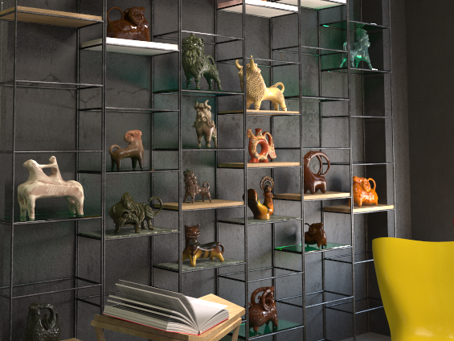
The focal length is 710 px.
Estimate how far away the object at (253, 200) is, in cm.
451.8
